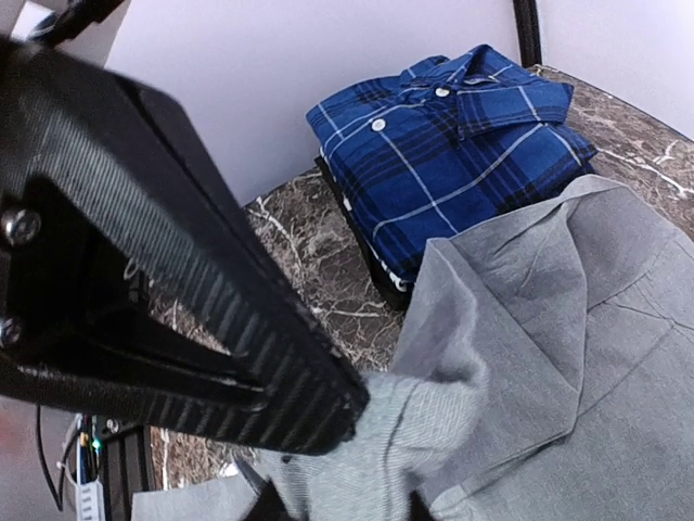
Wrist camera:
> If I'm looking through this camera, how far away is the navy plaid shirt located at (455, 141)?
~30.0 centimetres
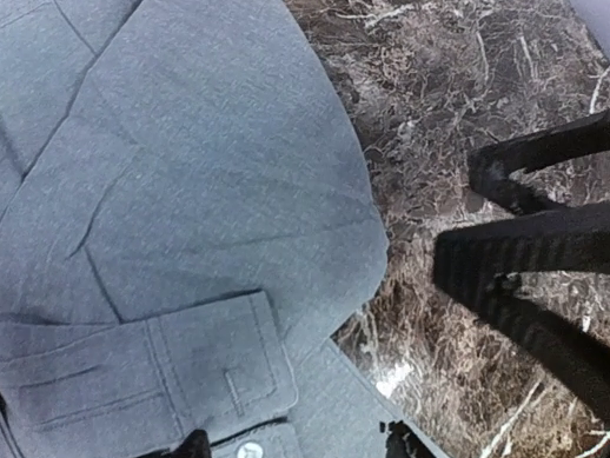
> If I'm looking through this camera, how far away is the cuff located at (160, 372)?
~14.1 centimetres
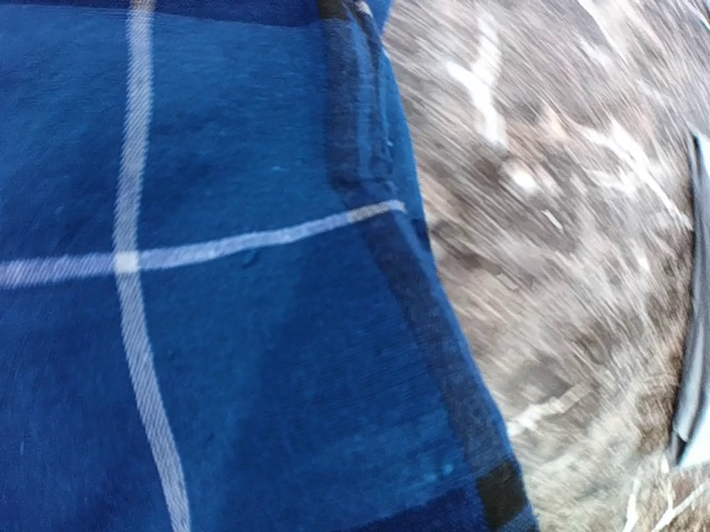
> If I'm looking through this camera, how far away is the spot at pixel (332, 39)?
~10.1 centimetres
